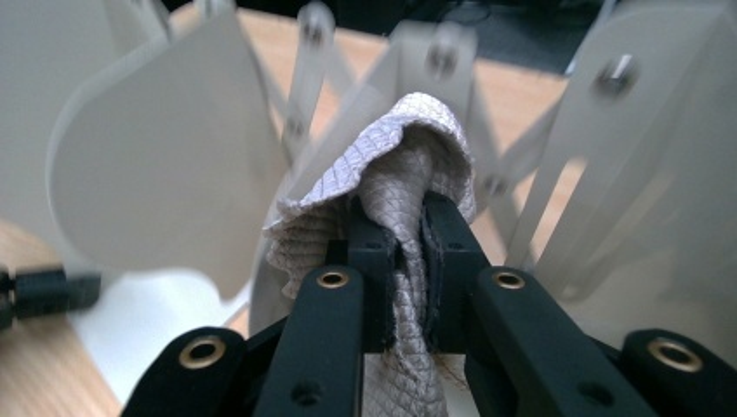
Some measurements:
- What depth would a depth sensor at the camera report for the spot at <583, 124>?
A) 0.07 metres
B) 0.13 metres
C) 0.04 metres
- B
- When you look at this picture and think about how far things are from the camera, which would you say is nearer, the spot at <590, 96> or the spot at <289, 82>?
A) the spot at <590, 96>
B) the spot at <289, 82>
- A
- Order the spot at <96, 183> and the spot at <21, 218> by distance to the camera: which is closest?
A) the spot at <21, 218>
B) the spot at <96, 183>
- B
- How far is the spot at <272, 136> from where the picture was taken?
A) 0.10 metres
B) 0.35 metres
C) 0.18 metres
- C
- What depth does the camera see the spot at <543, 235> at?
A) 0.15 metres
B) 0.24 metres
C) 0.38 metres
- B
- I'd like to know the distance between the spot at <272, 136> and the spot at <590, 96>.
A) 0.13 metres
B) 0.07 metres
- A
